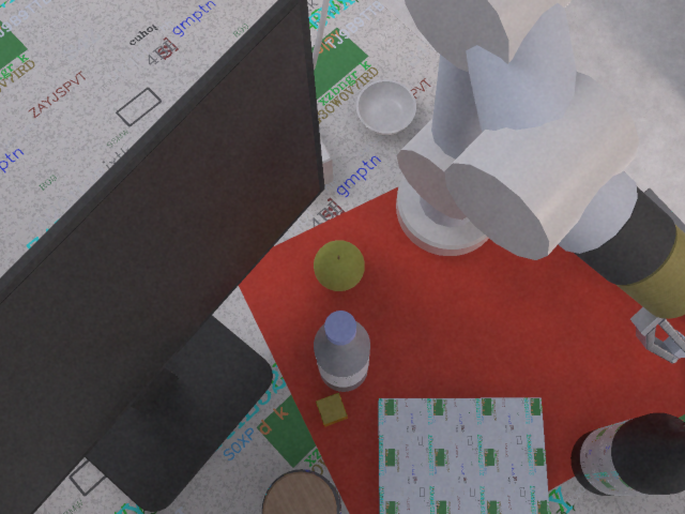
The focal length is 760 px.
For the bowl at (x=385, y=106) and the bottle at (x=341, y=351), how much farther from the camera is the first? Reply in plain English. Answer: 28.5 centimetres, approximately.
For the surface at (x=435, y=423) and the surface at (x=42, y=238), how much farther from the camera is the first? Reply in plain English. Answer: 41.2 centimetres, approximately.
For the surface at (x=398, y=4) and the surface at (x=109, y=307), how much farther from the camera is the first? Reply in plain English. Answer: 147.0 centimetres, approximately.
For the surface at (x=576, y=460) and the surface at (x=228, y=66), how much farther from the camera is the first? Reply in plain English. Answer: 35.6 centimetres, approximately.
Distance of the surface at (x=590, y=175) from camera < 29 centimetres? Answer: No
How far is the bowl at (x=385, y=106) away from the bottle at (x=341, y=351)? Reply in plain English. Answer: They're about 41.7 centimetres apart.
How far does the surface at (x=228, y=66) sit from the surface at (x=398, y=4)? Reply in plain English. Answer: 167.4 centimetres
